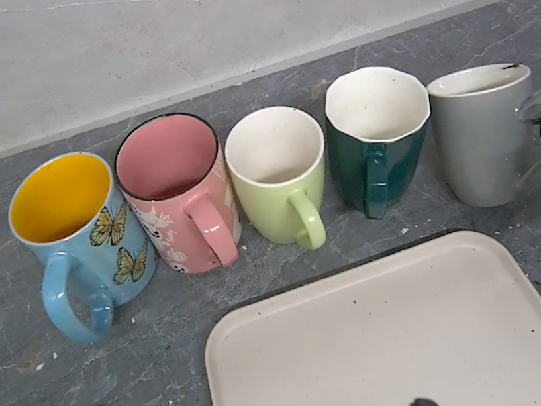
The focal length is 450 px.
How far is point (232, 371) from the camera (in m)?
0.363
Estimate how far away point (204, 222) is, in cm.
32.6
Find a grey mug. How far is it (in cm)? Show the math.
Location: (487, 105)
Endpoints: (486, 65), (519, 188)
Size in the image = √((519 − 486)² + (188 − 65)²) = 127 px
Real size ≈ 10.6 cm
Distance = focal length × real size / size in the image = 450 × 10.6 / 127 = 37.6 cm
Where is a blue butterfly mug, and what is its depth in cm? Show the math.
Location: (50, 215)
Endpoints: (41, 165), (114, 308)
Size in the image = √((114 − 41)² + (308 − 165)²) = 161 px
Real size ≈ 13.0 cm
Distance = focal length × real size / size in the image = 450 × 13.0 / 161 = 36.3 cm
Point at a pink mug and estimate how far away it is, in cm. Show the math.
Location: (169, 163)
Endpoints: (155, 117), (201, 272)
Size in the image = √((201 − 155)² + (272 − 117)²) = 162 px
Real size ≈ 13.5 cm
Distance = focal length × real size / size in the image = 450 × 13.5 / 162 = 37.5 cm
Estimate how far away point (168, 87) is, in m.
0.607
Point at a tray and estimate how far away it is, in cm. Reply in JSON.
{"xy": [434, 323], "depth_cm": 36.3}
